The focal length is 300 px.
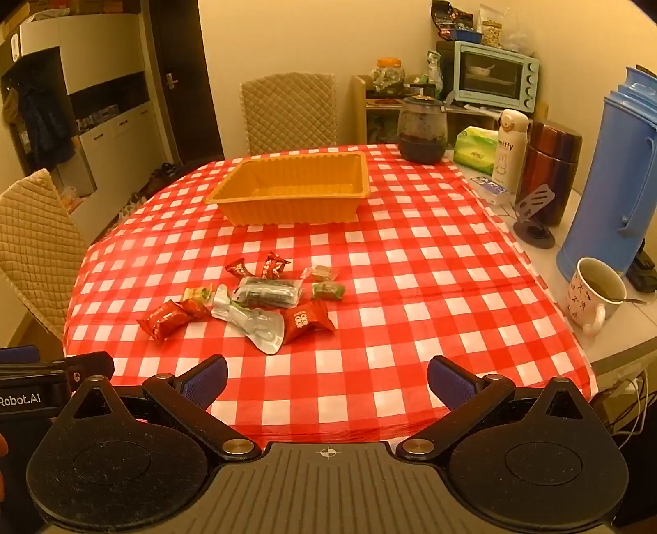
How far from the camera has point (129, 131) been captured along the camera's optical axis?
2.17 metres

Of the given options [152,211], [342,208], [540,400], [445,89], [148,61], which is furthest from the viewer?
[148,61]

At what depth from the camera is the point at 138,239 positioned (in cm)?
53.9

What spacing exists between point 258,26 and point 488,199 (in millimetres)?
1417

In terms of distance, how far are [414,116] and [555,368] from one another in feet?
2.02

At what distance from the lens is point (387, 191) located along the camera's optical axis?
59.4 cm

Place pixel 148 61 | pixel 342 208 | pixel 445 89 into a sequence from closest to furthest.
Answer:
pixel 342 208
pixel 445 89
pixel 148 61

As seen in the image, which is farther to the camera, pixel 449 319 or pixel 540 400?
pixel 449 319

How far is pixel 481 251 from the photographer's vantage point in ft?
1.45

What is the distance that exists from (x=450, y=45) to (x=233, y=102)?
1.12 meters

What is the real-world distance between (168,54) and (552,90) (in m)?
3.39

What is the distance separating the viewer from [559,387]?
6.8 centimetres

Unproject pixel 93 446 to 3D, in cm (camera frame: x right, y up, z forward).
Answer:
(-5.1, -3.5, 4.5)

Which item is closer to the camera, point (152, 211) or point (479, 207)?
point (479, 207)

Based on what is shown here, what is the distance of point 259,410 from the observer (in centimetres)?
28.3

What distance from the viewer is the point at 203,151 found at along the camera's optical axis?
3.05m

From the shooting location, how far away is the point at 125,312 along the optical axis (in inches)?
15.58

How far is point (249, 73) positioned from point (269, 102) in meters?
0.31

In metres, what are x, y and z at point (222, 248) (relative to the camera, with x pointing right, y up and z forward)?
(-0.176, 0.058, 0.490)

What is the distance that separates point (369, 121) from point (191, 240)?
4.203 feet

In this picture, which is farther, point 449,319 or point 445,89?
point 445,89

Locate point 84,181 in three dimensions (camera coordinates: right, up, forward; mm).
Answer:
(-1911, 801, 1749)

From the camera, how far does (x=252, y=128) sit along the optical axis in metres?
1.26
